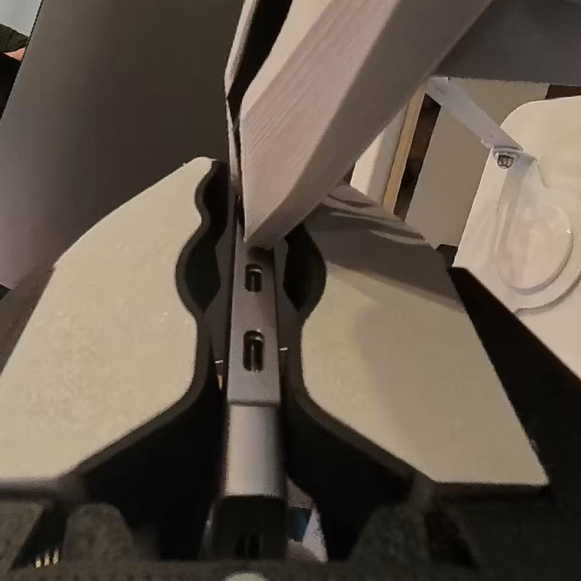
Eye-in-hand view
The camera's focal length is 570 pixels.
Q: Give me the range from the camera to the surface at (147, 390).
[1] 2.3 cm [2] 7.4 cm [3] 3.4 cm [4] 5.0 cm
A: [2]
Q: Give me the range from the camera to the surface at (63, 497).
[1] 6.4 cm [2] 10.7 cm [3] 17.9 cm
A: [1]
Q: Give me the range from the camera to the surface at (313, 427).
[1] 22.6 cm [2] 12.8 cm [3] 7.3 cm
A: [3]
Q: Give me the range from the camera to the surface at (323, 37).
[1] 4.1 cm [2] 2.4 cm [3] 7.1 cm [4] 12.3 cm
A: [3]
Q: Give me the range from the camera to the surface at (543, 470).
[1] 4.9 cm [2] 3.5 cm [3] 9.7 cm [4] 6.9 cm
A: [4]
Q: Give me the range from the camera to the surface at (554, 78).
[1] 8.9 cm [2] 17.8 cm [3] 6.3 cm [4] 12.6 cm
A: [1]
